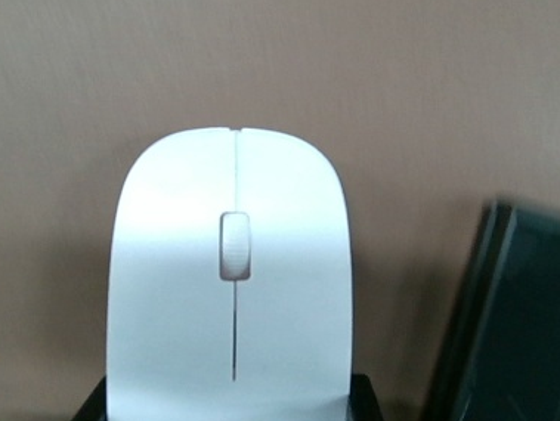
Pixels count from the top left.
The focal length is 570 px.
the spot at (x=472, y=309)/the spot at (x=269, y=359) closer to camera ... The spot at (x=269, y=359).
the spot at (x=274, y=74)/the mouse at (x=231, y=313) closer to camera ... The mouse at (x=231, y=313).
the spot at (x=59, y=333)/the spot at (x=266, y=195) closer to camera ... The spot at (x=266, y=195).
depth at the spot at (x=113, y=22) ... 15.0 cm.
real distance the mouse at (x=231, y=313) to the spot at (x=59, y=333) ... 6.0 cm.
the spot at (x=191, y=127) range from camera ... 15.7 cm.
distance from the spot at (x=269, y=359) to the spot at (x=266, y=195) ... 3.7 cm.
